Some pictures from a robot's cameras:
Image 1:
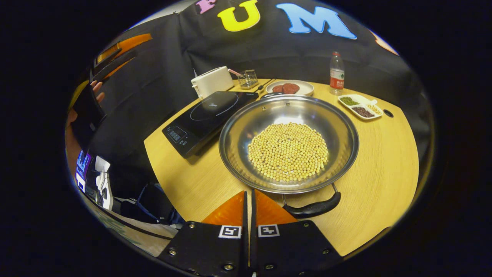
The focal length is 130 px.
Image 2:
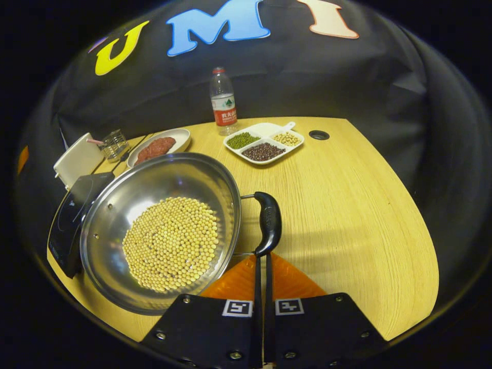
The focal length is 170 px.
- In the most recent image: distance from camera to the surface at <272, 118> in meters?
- 0.490 m
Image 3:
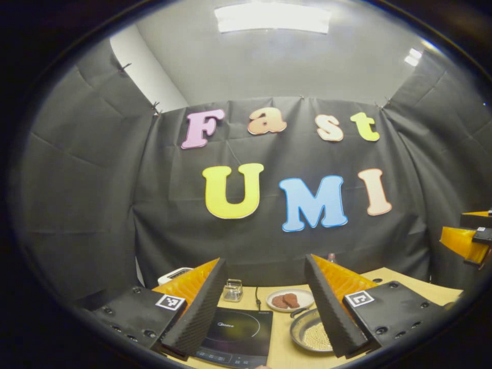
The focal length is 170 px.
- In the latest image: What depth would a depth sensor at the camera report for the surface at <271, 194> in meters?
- 0.842 m
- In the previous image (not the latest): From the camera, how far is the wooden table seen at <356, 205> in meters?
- 0.215 m
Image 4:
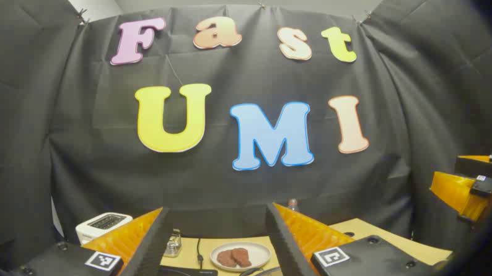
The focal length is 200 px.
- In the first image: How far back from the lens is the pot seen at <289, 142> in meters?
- 0.263 m
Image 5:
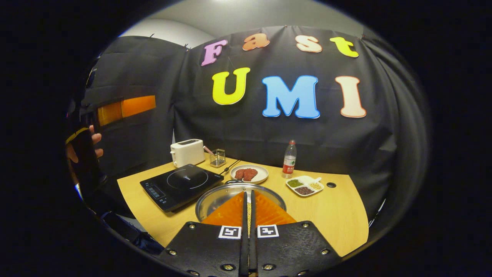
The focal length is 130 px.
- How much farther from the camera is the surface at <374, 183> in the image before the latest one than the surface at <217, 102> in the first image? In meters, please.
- 0.395 m
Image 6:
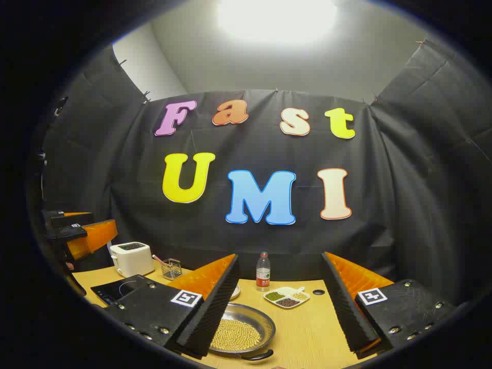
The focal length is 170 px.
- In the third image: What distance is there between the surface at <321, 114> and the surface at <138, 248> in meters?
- 1.657 m
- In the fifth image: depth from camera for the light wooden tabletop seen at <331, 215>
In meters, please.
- 0.283 m
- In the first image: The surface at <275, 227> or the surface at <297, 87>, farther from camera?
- the surface at <297, 87>
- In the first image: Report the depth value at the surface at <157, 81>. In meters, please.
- 0.798 m
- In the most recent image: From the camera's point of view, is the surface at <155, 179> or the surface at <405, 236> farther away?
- the surface at <155, 179>
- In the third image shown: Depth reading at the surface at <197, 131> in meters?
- 1.082 m
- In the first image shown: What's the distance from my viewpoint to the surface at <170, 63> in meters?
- 0.668 m
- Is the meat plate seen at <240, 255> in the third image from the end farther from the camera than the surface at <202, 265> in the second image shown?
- yes
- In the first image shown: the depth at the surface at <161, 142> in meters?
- 0.417 m
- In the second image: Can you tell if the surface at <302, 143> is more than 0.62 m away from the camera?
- no
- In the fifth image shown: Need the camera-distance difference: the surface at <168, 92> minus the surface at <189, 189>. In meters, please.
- 0.508 m
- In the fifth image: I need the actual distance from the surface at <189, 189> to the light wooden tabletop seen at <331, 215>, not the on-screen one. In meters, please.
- 0.544 m
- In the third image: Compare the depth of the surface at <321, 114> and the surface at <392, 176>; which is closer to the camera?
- the surface at <392, 176>
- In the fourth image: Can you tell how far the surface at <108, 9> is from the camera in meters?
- 1.523 m
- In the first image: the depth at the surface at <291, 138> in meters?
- 0.267 m
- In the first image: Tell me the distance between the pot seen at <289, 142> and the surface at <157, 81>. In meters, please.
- 1.248 m
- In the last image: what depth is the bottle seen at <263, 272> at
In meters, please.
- 0.602 m
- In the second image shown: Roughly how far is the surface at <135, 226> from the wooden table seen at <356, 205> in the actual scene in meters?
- 0.369 m
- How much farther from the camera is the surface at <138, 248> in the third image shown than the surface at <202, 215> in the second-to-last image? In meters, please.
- 0.540 m
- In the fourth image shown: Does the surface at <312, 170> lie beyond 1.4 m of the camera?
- no
